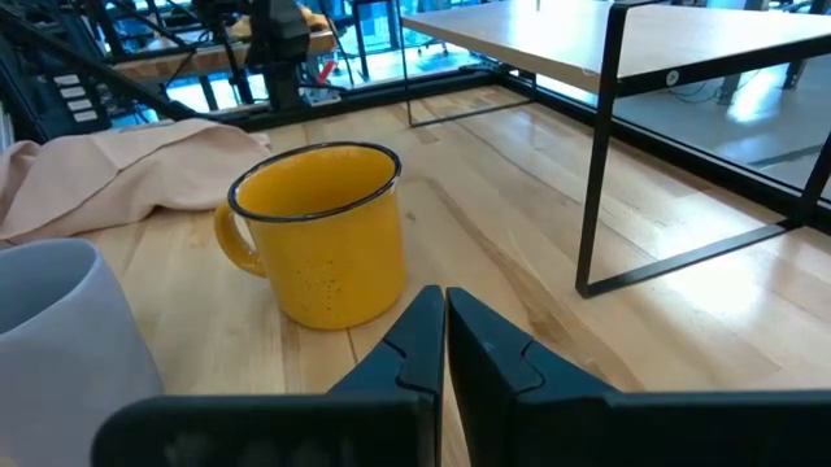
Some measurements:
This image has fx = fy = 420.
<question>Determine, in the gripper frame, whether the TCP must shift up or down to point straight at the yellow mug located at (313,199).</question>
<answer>Down.</answer>
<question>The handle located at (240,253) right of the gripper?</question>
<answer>No.</answer>
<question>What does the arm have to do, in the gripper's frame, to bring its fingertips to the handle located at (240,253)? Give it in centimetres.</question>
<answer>13.4 cm to the left / 6.1 cm down / 17.9 cm forward.</answer>
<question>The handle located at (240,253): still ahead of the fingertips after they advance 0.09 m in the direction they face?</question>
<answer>Yes.</answer>
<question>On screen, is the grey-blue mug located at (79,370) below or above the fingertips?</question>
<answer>Below.</answer>
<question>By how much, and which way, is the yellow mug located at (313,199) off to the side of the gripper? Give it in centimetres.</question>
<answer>8.8 cm to the left.</answer>
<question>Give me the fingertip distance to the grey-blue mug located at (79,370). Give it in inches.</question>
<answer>~7.7 in.</answer>
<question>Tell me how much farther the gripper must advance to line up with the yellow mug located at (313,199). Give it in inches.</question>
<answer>~8.5 in.</answer>
